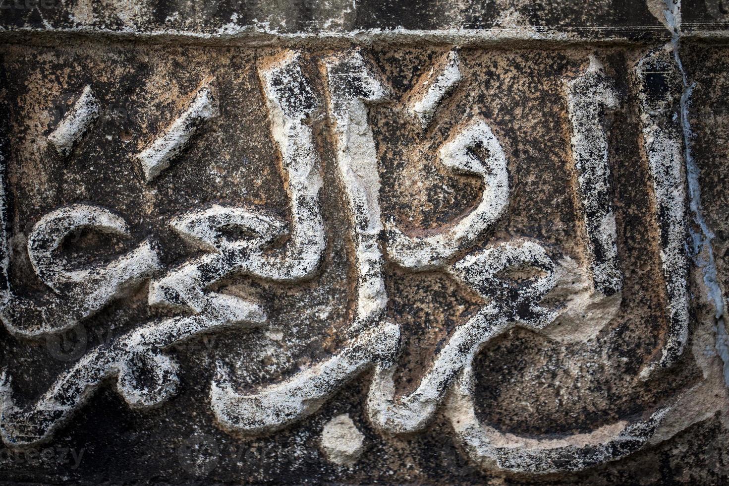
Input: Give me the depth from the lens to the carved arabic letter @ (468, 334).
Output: roughly 458 mm
